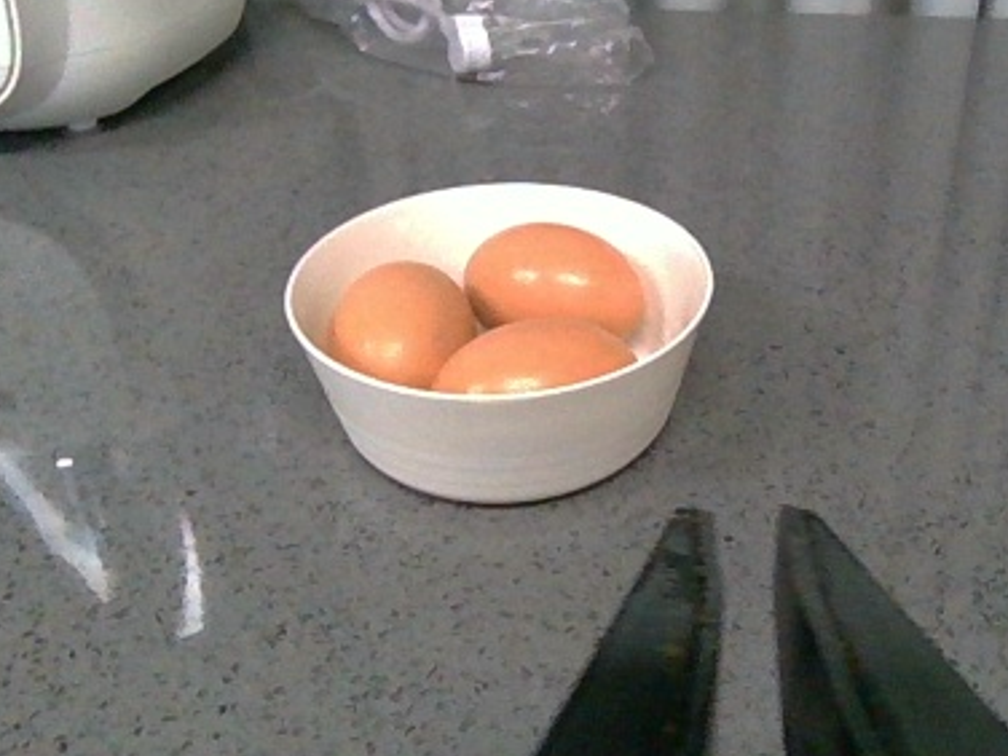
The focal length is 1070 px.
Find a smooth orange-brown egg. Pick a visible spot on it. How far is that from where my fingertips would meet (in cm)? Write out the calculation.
Where the fingertips would meet: at (718, 539), depth ~ 10.0 cm
Smooth orange-brown egg: at (534, 272), depth ~ 32.3 cm
Ahead = object depth - fingertip depth = 32.3 - 10.0 = 22.3 cm
Right of the fingertips ~ -3.8 cm
Down from the fingertips ~ -3.1 cm
Distance = sqrt(ahead**2 + right**2 + down**2) = sqrt(22.3**2 + (-3.8)**2 + (-3.1)**2) = 22.8 cm
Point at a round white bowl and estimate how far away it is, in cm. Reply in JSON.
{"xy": [491, 449], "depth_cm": 26.5}
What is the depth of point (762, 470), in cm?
30.3
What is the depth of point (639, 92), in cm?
57.5
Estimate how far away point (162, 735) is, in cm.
22.7
